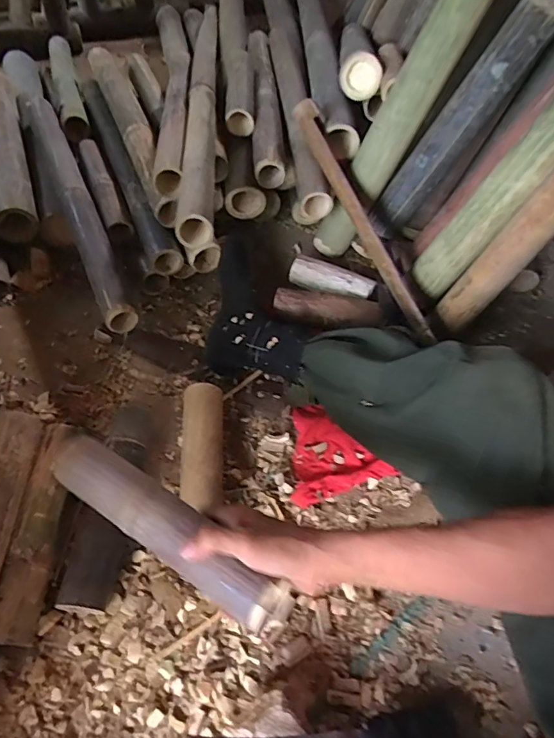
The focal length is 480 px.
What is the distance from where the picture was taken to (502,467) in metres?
0.50

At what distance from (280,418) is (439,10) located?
651 millimetres

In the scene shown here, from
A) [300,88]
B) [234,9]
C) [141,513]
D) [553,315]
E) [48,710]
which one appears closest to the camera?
[141,513]

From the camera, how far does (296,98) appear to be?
0.97m

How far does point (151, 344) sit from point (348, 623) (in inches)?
20.51

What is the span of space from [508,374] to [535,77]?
1.630 ft

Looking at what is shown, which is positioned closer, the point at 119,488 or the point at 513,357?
the point at 119,488

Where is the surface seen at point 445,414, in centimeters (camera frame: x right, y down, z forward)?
(19.2, 5.2, 55.0)

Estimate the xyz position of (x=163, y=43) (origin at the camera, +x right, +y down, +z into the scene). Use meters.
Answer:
(-0.334, -0.956, 1.415)

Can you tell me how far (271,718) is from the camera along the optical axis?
0.48 m

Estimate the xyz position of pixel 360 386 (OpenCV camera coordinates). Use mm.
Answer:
(107, 22, 619)

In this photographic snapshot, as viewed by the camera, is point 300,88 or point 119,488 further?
point 300,88

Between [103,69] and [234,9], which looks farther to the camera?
[234,9]

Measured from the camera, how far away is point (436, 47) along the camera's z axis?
712 mm

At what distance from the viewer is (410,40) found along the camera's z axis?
102.9 cm

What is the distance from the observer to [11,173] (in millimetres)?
904

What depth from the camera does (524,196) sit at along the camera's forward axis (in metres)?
0.68

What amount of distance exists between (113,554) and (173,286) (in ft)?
1.64

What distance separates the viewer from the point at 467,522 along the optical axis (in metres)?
0.41

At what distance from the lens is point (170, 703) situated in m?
0.53

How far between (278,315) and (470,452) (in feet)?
1.29

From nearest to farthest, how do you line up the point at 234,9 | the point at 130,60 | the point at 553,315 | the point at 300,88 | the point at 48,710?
the point at 48,710 → the point at 553,315 → the point at 300,88 → the point at 130,60 → the point at 234,9

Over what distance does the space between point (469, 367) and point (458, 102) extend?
0.47 m
